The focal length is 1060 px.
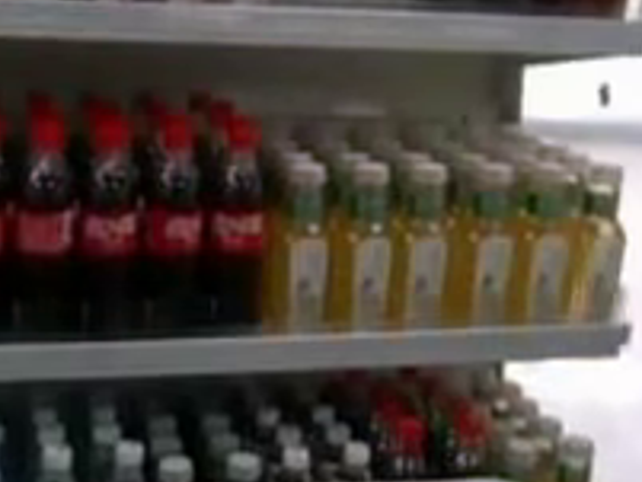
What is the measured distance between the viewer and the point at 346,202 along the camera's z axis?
1.216 m

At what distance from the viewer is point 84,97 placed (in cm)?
137.2

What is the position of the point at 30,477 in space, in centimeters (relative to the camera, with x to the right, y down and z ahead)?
(-32.8, 26.6, 114.8)

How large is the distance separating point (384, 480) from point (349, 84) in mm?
581

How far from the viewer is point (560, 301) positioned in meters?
1.305

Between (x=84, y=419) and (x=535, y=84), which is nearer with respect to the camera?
(x=84, y=419)

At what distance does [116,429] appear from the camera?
1220mm

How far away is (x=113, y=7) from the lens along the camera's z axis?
107.8 cm

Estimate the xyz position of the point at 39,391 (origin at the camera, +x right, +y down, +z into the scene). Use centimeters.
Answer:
(-36.2, 19.2, 131.8)

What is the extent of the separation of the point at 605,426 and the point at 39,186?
51.73 inches

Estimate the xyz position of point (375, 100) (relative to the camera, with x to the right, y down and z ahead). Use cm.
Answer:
(7.1, -19.8, 156.5)

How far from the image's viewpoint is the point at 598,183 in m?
1.311

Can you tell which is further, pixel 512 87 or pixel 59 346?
pixel 512 87

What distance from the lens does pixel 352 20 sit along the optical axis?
116.0 centimetres

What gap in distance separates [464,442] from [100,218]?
50.7 centimetres

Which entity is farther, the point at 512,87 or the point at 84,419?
the point at 512,87

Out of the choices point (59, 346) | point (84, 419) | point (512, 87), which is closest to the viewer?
point (59, 346)

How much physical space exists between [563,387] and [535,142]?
0.686 metres

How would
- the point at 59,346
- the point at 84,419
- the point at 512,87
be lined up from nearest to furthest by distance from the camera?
the point at 59,346 < the point at 84,419 < the point at 512,87

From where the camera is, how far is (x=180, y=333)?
115.9 cm

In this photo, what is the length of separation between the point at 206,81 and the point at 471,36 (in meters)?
0.410

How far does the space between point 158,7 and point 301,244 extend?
297 millimetres

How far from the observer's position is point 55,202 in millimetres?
1101
